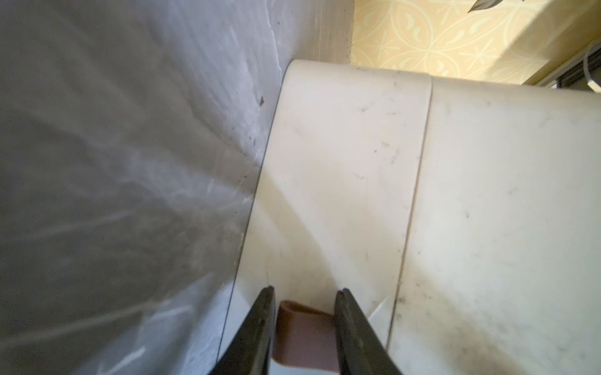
Out of the surface at (347, 341) and the surface at (306, 158), closest to the camera is the surface at (347, 341).
The scene depth at the surface at (269, 309) is 3.2 inches.
The real-world distance between the surface at (403, 271) and the surface at (269, 309) is approximately 2.3 inches.
The actual distance between the surface at (423, 136) and the surface at (347, 341) is close to 3.4 inches.
The surface at (269, 318) has a depth from the camera of 3.2 inches.
